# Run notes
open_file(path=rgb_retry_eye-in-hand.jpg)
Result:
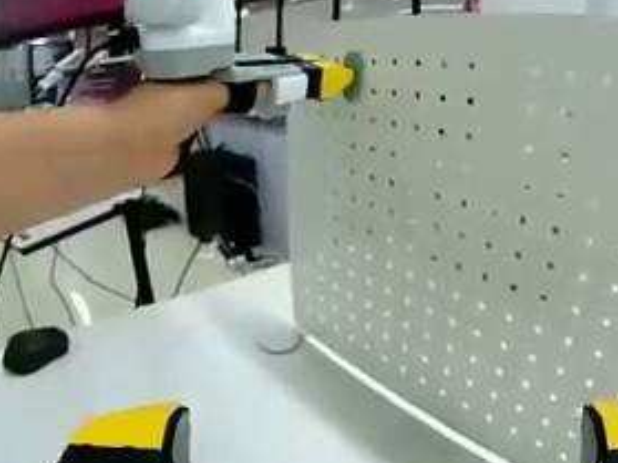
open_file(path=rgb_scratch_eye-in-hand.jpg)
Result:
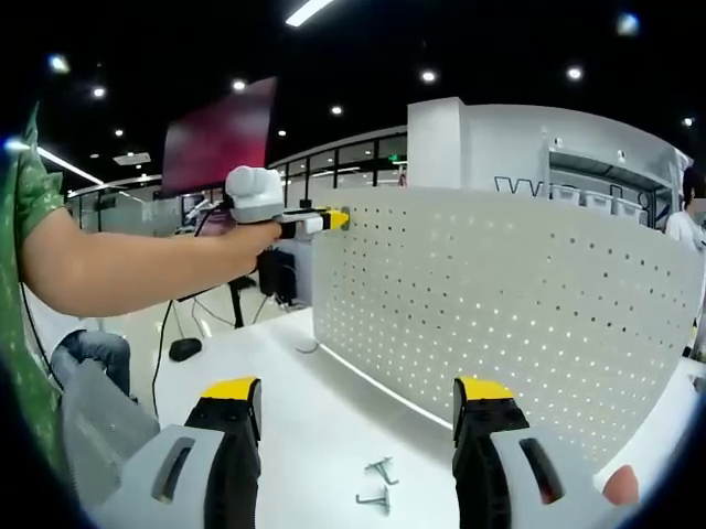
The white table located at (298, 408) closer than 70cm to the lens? yep
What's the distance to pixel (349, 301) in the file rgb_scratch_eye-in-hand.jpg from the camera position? 45.0cm
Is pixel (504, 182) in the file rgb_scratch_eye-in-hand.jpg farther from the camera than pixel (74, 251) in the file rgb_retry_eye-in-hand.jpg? nope
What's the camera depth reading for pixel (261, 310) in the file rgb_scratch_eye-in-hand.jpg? 243.4cm
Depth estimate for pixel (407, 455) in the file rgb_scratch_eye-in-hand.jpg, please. 26.7cm
